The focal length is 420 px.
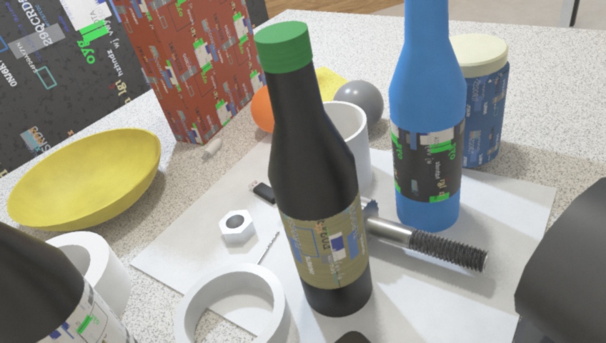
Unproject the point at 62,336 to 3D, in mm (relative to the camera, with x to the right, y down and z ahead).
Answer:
(-145, 99, 252)

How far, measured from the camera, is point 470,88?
0.389 m

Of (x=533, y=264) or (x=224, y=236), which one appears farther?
(x=224, y=236)

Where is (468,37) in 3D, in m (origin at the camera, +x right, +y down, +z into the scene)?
(0.166, -0.134, 0.419)

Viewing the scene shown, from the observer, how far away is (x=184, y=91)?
54.7cm

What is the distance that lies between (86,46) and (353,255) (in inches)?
27.00

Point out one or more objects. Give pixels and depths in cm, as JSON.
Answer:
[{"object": "plug", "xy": [211, 148], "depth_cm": 56.7}, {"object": "bottle", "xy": [313, 177], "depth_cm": 25.6}, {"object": "nut", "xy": [234, 222], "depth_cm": 44.7}, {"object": "bolt", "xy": [421, 240], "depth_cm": 35.2}]

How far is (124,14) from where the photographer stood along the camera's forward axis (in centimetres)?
50.0

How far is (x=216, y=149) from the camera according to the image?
57.6cm

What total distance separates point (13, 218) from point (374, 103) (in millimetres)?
431

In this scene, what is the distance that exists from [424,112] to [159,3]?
349 millimetres

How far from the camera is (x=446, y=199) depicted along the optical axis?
1.213ft

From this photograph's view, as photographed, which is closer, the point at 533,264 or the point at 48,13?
the point at 533,264

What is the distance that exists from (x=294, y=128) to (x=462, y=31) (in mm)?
600

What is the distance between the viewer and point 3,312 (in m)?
0.227

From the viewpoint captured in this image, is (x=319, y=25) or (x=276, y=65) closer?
(x=276, y=65)

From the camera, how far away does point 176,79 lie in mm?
532

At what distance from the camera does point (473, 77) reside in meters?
0.387
